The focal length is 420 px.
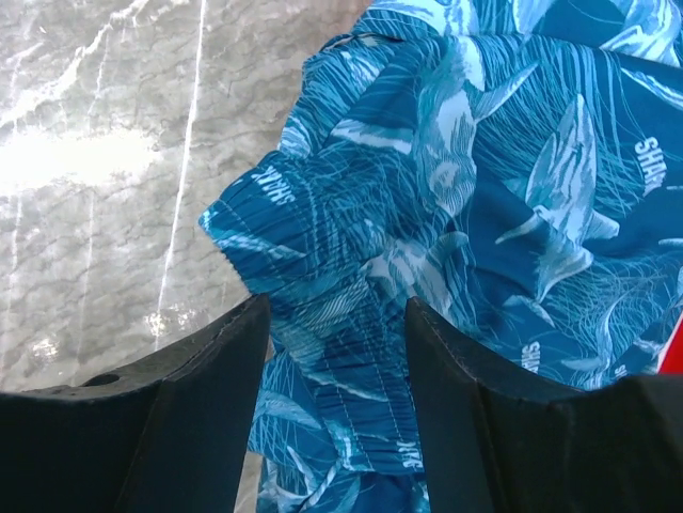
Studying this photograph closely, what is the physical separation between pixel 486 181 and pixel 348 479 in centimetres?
15.0

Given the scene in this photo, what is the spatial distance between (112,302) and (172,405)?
19.1 cm

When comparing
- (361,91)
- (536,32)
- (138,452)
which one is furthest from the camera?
(536,32)

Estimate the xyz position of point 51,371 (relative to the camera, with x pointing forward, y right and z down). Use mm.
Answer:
(231, -166, 65)

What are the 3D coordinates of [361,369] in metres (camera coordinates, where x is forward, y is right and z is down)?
(0.172, 0.005, 0.047)

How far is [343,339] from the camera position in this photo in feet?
0.55

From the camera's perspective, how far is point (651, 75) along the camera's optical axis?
16.5 cm

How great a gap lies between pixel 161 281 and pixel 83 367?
0.07m

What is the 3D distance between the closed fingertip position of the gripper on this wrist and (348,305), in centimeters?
1.3

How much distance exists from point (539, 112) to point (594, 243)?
0.197ft

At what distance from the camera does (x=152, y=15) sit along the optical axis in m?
0.21

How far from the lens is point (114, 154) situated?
0.716 ft

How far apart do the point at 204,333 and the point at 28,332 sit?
7.19 inches

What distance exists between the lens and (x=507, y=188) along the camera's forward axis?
172mm

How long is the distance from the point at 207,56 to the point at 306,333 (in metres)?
0.16

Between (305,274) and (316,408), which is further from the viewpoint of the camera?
(316,408)

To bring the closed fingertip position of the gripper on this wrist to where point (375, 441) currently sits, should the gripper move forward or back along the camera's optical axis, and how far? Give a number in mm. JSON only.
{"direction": "forward", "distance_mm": 35}

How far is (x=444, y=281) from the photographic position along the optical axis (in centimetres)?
16.9

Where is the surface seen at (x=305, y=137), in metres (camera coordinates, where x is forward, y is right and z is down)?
(0.145, -0.015, -0.040)

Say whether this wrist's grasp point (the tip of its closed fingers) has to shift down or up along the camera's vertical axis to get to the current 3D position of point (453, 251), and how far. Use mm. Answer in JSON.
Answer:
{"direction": "up", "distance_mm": 19}

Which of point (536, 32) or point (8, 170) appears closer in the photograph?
point (536, 32)

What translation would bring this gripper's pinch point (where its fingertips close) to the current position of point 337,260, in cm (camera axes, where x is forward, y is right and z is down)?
(0.2, 0.1, -1.6)

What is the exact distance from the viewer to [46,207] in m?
0.21

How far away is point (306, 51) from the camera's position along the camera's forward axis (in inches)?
9.17

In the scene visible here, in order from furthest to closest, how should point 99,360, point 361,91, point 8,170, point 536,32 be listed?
point 99,360, point 8,170, point 536,32, point 361,91

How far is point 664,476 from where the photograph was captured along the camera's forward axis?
1.21 inches

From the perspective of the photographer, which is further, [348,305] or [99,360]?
[99,360]
